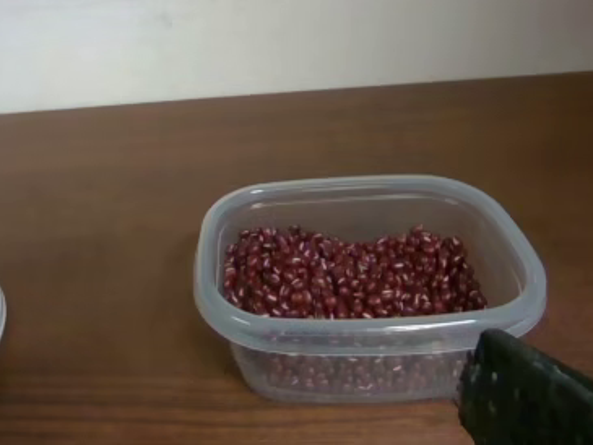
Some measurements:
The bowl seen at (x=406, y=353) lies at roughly 21.8 centimetres from the camera.
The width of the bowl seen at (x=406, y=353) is 15.5 centimetres.
